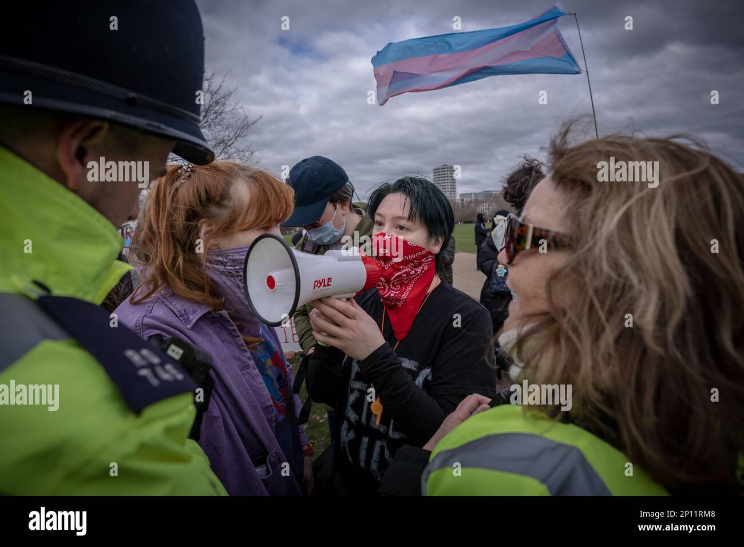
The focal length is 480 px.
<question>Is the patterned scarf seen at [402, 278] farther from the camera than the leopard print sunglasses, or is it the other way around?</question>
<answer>the patterned scarf</answer>
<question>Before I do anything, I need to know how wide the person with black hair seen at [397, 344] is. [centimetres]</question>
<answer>37 cm</answer>
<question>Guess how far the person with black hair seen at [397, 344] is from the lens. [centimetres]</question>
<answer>96 cm</answer>
